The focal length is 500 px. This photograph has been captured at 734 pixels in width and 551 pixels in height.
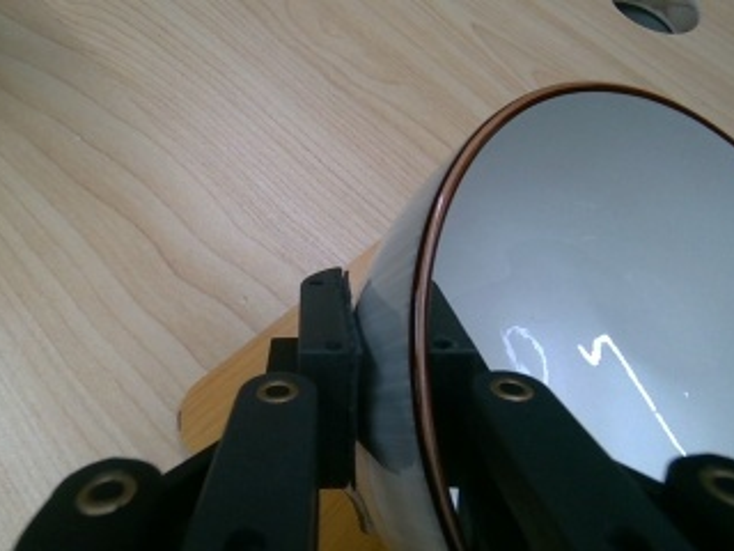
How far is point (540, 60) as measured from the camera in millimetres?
242

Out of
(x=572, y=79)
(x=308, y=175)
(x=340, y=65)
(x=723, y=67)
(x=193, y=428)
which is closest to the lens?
(x=193, y=428)

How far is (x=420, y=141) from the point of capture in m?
0.21

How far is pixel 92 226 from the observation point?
163 mm

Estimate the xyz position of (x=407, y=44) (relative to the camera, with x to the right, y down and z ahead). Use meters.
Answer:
(0.018, -0.106, 0.232)

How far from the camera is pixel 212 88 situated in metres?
0.20

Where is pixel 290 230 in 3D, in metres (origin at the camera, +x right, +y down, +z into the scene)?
(-0.028, -0.016, 0.176)

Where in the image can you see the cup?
(631, 299)

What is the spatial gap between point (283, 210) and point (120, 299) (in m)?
0.06

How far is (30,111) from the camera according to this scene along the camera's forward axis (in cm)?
18.0

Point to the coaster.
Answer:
(230, 402)

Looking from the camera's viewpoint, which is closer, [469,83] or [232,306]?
[232,306]

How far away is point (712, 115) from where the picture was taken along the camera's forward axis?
24.4 cm

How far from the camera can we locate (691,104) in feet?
0.81

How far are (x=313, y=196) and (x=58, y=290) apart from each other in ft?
0.30

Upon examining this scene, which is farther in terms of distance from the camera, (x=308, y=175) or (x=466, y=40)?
(x=466, y=40)

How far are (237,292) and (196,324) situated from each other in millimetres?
17

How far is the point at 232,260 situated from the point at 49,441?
0.249ft

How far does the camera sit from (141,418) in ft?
0.46
